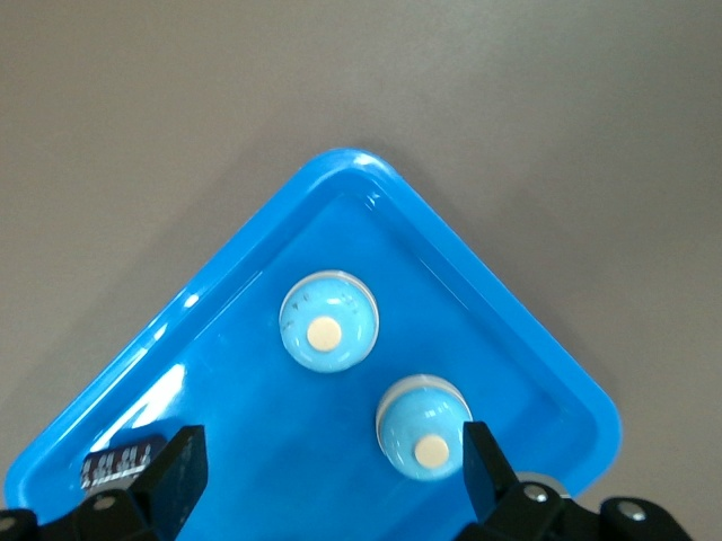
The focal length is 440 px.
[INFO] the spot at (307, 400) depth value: 30 centimetres
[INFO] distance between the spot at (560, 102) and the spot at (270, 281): 22 centimetres
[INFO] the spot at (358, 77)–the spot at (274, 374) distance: 20 centimetres
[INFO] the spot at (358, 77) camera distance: 28 centimetres
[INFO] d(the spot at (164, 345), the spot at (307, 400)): 10 centimetres
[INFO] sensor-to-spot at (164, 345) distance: 27 centimetres
